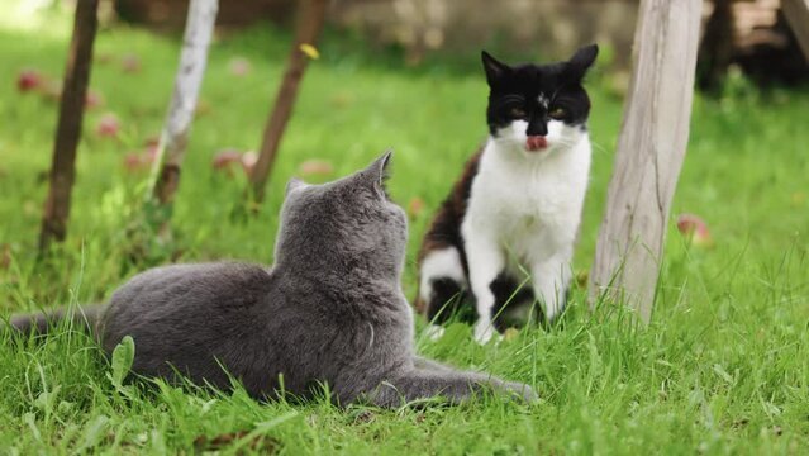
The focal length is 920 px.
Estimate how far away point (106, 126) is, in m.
5.426
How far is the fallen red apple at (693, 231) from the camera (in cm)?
409.8
